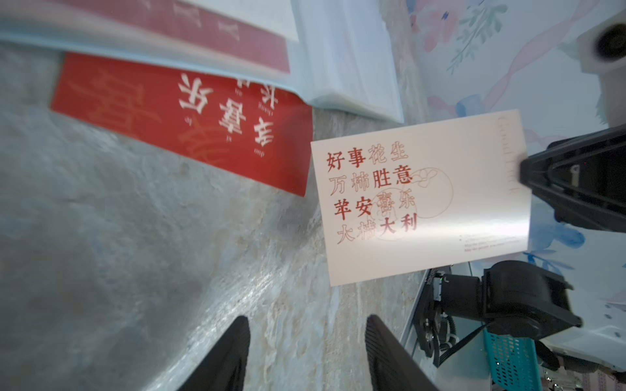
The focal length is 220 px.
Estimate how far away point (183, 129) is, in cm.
12.0
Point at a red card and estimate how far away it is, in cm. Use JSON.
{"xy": [240, 125], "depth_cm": 14.3}
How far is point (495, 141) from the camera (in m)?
0.152
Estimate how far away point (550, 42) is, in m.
0.405
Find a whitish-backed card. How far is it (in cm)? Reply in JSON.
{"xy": [424, 200], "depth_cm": 15.1}
